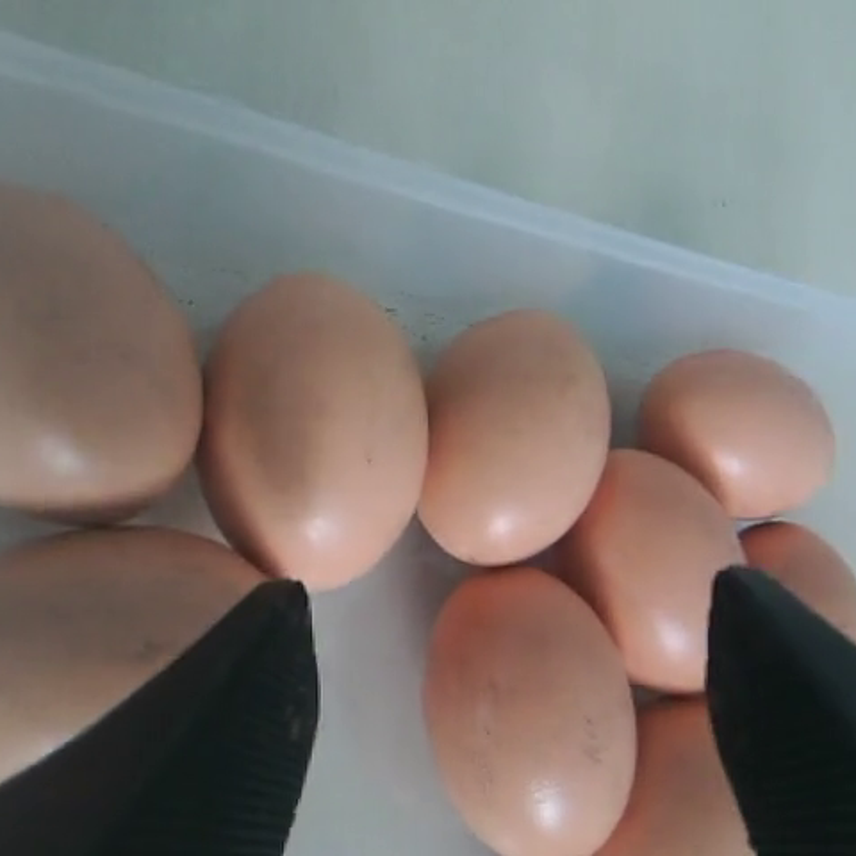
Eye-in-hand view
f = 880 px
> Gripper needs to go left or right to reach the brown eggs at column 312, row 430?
left
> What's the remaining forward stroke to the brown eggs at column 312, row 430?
approximately 0.035 meters
